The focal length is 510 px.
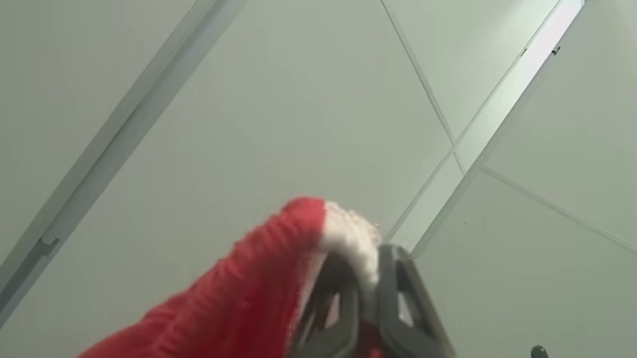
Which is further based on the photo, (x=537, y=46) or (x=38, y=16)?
(x=537, y=46)

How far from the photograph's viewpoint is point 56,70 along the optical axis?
0.740 metres

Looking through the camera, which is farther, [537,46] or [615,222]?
[537,46]

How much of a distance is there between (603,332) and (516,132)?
60.1 cm

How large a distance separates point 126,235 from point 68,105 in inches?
10.52

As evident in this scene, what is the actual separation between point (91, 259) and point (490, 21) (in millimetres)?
1205

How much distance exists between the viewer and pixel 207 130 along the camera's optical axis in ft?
3.172

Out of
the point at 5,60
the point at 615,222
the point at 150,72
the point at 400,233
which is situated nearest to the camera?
the point at 5,60

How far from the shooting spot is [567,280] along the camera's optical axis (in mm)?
1246

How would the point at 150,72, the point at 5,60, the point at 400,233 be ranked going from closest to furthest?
the point at 5,60, the point at 150,72, the point at 400,233

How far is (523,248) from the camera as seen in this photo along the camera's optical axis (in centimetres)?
132.6

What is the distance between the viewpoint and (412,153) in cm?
153.1

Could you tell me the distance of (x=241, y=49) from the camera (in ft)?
3.081

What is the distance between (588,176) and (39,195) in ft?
4.105

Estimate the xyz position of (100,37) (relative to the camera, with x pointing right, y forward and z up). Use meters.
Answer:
(-0.300, 0.763, 0.195)

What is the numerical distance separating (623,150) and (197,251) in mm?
1111

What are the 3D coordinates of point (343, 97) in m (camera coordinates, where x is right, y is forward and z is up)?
(0.060, 1.199, 0.187)

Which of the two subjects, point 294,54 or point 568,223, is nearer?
point 294,54

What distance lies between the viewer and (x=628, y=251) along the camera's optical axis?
3.957 feet

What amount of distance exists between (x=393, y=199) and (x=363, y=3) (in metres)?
0.647

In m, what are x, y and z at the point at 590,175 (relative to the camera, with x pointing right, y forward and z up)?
(0.733, 1.316, 0.013)

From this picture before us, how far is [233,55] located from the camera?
0.933 meters

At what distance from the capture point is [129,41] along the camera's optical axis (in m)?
0.794
